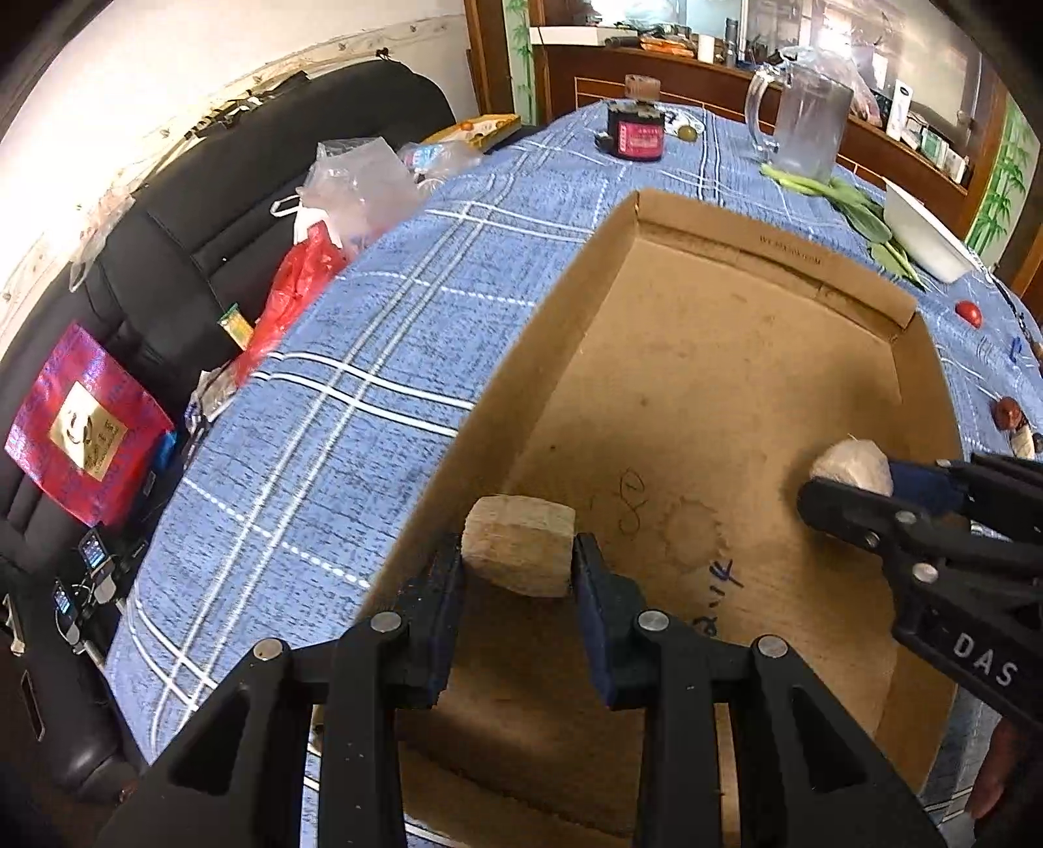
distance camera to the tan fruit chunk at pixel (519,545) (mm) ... 104
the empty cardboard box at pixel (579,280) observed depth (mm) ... 170
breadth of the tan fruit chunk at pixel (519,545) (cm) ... 3.0
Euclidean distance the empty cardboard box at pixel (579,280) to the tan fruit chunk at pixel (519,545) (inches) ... 4.8
